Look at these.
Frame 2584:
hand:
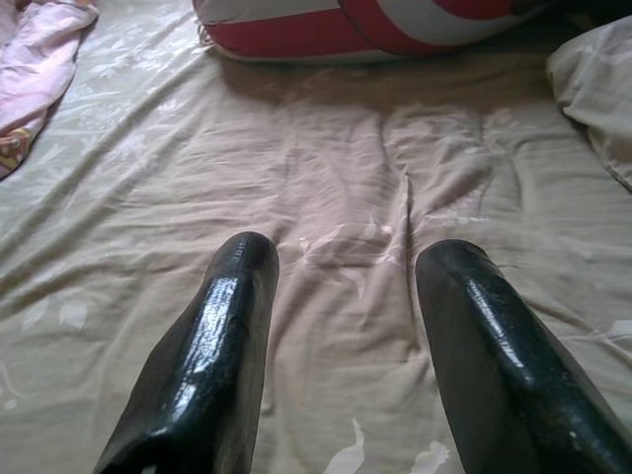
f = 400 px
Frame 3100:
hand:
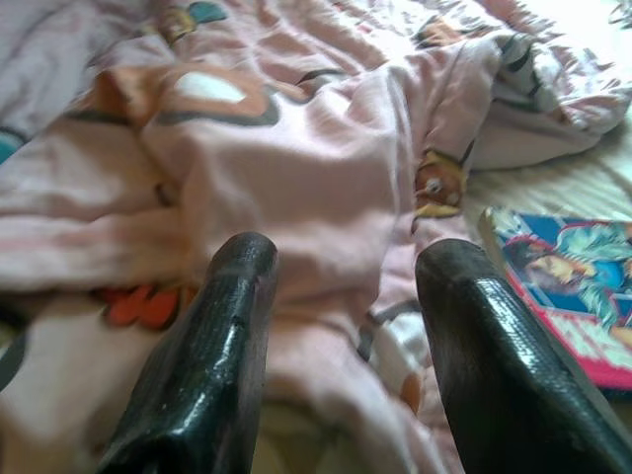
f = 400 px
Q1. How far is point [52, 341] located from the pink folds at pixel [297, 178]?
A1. Close to 0.143 m.

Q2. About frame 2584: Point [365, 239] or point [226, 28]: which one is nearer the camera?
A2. Point [365, 239] is nearer.

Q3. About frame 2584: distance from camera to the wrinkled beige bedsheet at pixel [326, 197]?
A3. About 0.468 m.

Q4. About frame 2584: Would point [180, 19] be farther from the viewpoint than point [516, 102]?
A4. yes

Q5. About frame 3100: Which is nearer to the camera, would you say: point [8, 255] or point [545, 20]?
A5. point [8, 255]

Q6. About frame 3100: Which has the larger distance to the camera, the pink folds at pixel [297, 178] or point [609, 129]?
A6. Point [609, 129].

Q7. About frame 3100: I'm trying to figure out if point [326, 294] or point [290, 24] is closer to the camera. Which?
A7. The closer one is point [326, 294].

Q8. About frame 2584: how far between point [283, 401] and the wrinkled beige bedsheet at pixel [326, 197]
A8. ~0.239 m

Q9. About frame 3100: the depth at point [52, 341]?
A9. Roughly 0.184 m from the viewpoint.

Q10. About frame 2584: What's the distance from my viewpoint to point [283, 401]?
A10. That's 0.311 m.

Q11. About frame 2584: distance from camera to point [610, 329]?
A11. I'd estimate 0.324 m.

